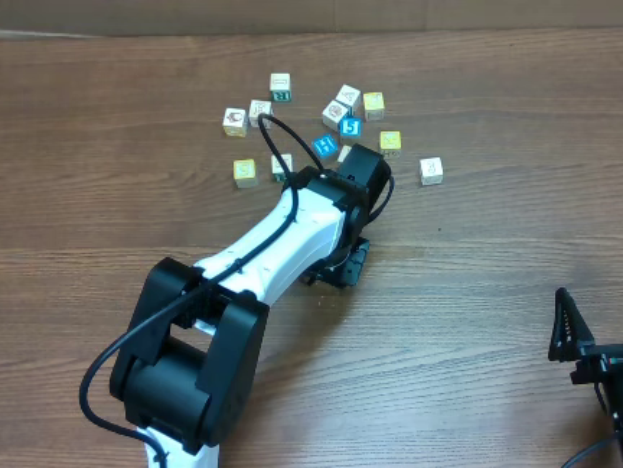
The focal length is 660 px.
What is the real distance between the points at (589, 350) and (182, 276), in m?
0.416
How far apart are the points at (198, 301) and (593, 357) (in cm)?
40.9
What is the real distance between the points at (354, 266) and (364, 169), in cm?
14.7
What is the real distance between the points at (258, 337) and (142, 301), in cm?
9.0
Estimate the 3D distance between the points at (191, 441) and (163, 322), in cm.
9.5
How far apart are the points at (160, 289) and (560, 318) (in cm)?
44.3
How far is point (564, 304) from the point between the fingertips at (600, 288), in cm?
5.6
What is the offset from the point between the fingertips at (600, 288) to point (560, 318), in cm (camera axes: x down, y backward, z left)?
3.3, 1.7, 5.1
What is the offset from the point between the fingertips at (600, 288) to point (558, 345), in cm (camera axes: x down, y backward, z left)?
6.2, 2.7, 5.5
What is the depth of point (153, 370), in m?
0.495
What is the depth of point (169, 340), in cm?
51.8
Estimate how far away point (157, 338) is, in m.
0.488
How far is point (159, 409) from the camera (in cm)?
49.5
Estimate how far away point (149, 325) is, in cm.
48.8
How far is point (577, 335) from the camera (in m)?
0.681
